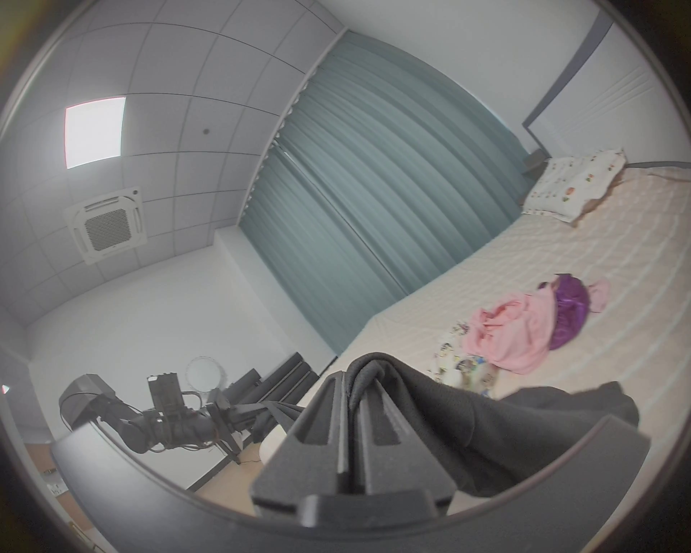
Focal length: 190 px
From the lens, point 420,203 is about 154 centimeters away.
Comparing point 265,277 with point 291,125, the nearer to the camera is point 291,125.
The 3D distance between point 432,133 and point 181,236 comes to 341 centimeters.
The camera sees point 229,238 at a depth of 281 centimeters.
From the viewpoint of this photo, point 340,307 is 247 centimeters away.
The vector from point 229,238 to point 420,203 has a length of 292 centimeters.
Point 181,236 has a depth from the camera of 223 centimeters.
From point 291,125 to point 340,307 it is 242 centimeters.
